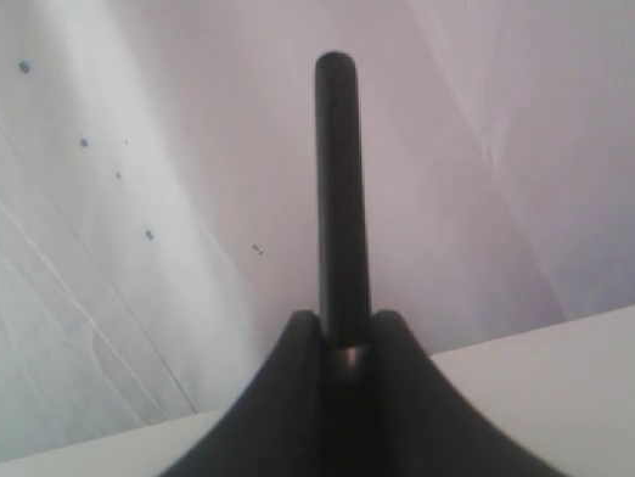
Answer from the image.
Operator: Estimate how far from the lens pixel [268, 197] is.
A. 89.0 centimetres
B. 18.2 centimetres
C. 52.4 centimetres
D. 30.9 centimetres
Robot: C.
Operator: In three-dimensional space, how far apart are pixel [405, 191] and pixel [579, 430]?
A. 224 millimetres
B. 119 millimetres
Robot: A.
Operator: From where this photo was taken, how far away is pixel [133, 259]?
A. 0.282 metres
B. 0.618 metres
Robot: B.
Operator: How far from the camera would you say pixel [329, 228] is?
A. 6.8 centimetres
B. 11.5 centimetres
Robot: B.
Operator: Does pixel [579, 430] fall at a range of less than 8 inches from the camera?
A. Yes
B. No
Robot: B.
